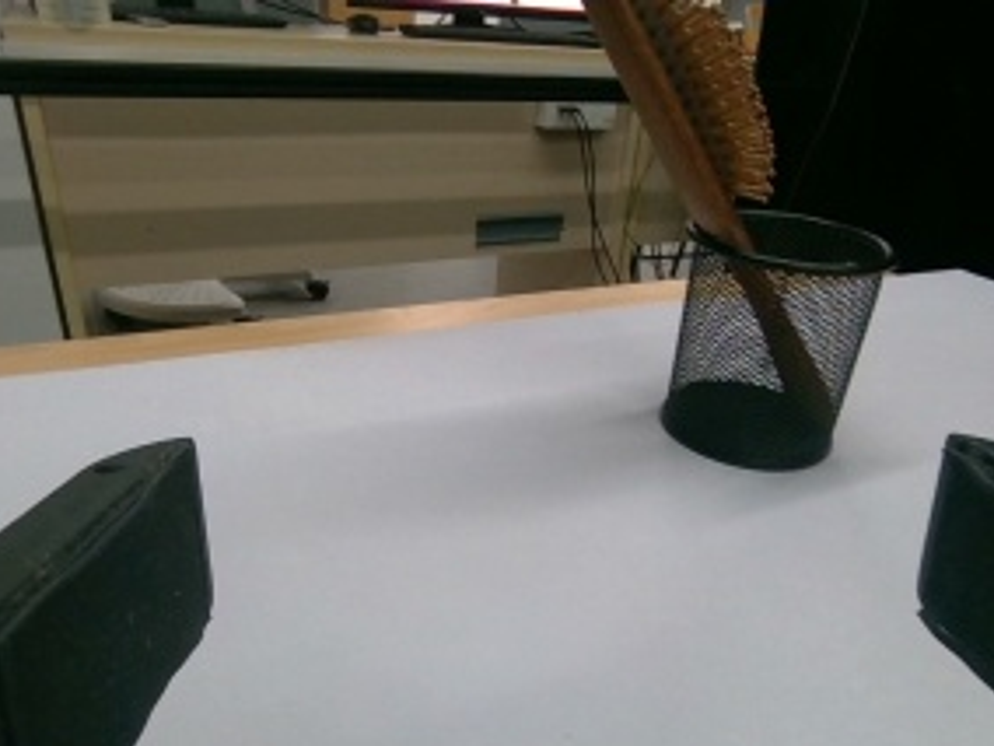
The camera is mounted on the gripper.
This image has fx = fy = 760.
1. Which half, bottom or top, does the cup at [782, 302] occupy after the frame is given a three-quarter turn anticlockwise?
a) bottom
b) top
a
2. Viewed in portrait after a clockwise quarter-turn, does the hairbrush at [673, 43] lie toward the top or bottom?
a) top
b) bottom
b
3. If a scanner read this picture from top to bottom, which of the hairbrush at [673, 43] or the cup at [782, 302] would get scanned first?
a) the hairbrush
b) the cup
a
